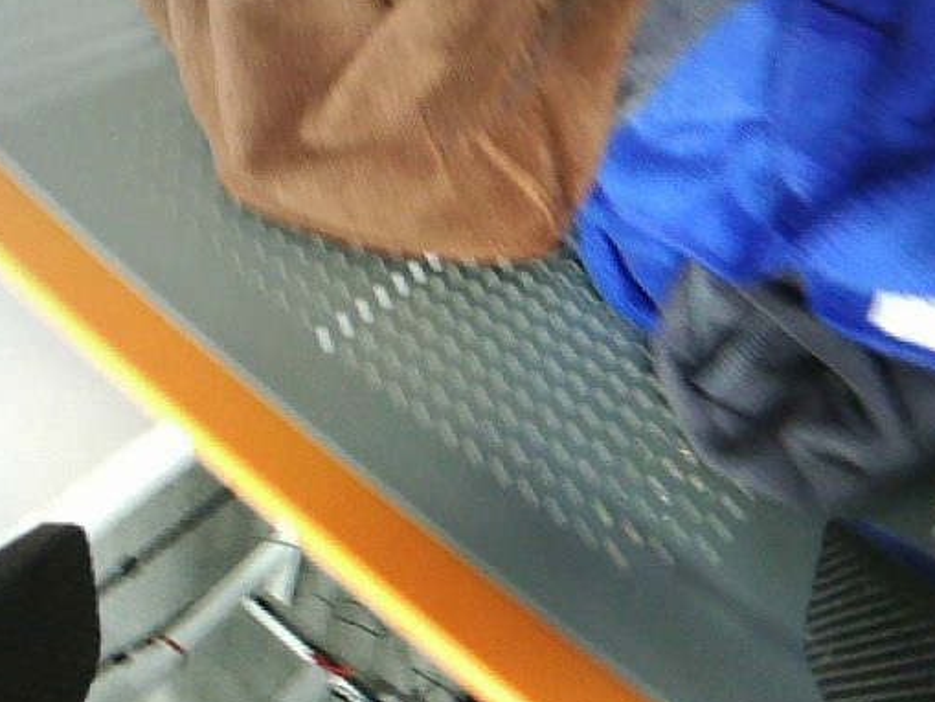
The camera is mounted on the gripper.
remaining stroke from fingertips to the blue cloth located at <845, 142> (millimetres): 137
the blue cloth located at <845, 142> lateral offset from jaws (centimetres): 10.3 right
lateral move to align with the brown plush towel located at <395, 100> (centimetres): 1.5 left
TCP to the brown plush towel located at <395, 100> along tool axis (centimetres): 17.0
